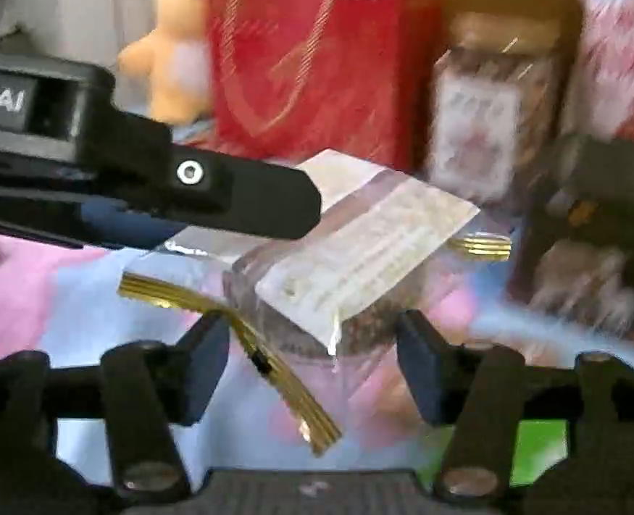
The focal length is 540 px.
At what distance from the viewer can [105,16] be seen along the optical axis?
692 millimetres

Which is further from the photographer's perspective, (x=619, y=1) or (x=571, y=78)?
(x=571, y=78)

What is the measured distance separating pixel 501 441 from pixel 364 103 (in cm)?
38.1

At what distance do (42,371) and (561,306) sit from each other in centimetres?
25.4

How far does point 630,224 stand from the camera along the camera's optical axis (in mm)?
227

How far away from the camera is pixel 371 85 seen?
1.335 feet

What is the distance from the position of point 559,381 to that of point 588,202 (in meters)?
0.186

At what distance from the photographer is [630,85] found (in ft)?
1.085

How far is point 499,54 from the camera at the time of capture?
352 mm

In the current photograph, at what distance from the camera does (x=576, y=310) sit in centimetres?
26.0

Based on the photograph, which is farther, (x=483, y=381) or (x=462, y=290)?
(x=462, y=290)

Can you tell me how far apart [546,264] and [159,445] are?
243 mm

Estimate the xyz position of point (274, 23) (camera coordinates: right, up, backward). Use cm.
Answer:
(-3.6, 19.8, -42.8)

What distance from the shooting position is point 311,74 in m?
0.431

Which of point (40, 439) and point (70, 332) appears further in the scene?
point (70, 332)

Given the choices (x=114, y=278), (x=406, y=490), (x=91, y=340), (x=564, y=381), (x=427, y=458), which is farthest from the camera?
(x=114, y=278)

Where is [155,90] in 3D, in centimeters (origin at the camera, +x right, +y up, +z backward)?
(-18.5, 18.8, -57.4)

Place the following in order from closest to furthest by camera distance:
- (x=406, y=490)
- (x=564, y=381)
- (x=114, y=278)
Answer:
(x=406, y=490) → (x=564, y=381) → (x=114, y=278)

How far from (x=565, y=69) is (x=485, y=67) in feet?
0.288

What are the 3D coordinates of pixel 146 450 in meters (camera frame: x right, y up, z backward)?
(-0.022, -0.026, -0.065)

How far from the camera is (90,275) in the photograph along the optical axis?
0.302 meters

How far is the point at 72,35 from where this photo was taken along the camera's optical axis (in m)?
0.664

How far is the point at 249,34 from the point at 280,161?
119mm
